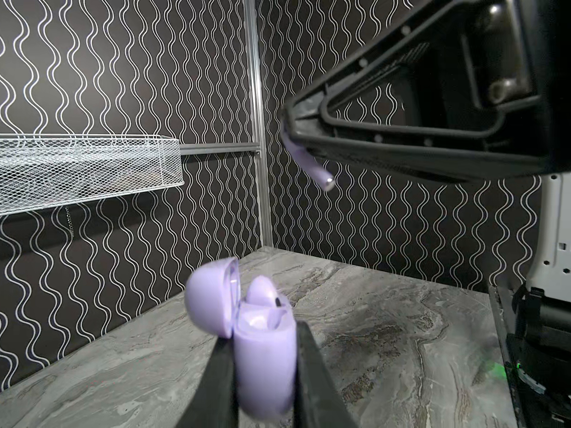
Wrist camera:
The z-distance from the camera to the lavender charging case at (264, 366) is 0.070 m.
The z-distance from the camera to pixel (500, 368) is 0.442 m.
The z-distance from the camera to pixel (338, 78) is 0.086 m.
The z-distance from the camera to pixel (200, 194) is 0.788 m.
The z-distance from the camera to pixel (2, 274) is 0.426 m.
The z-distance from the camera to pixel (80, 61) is 0.494 m.
